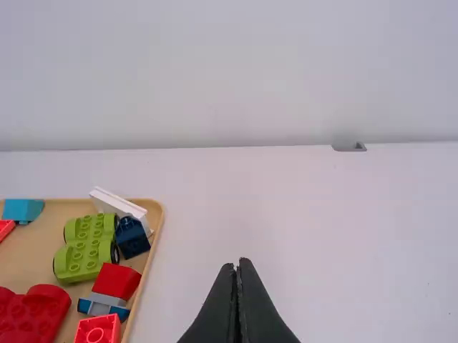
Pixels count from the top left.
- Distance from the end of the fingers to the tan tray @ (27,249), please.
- 35.5 cm
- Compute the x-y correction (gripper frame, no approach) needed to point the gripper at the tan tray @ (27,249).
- left 25.4 cm and down 15.8 cm
